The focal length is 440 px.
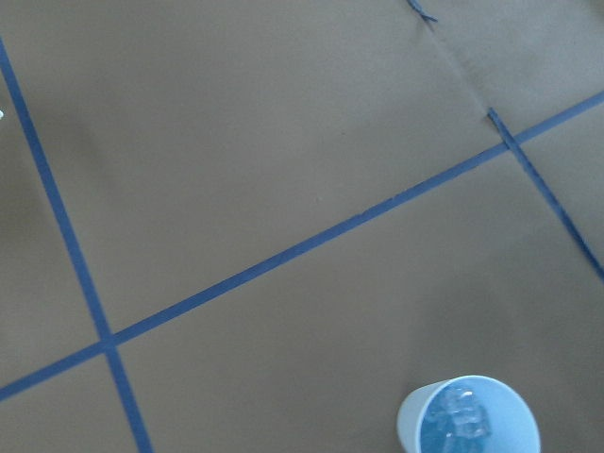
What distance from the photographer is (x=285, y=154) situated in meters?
0.408

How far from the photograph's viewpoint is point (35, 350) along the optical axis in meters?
0.345

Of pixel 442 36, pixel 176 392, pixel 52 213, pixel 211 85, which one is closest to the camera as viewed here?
pixel 176 392

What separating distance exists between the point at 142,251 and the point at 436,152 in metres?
0.282

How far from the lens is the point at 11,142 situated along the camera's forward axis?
0.396m

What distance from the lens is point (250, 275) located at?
1.221ft

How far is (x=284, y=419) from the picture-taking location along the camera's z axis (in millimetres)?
340

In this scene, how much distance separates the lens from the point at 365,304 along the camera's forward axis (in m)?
0.370

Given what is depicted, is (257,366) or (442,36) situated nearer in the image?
(257,366)

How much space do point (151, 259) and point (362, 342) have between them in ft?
0.624

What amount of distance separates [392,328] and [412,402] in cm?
6.4

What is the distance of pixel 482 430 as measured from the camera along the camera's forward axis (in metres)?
0.310

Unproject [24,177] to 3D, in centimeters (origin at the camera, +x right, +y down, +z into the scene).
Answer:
(-24.6, -4.5, 38.7)

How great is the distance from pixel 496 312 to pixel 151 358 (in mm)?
288

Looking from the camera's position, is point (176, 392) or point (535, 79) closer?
point (176, 392)

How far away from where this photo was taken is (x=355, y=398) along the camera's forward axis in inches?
13.68

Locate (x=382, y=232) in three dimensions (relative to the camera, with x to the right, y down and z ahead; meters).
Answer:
(0.071, 0.003, 0.390)

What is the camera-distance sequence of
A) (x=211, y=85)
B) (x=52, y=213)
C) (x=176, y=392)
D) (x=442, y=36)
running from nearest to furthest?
1. (x=176, y=392)
2. (x=52, y=213)
3. (x=211, y=85)
4. (x=442, y=36)

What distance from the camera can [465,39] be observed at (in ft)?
1.503

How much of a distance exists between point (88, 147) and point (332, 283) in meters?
0.252

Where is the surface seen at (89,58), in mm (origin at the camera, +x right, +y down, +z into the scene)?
(-208, -167, 427)

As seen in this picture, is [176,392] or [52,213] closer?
[176,392]

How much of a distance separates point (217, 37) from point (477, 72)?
0.266 m
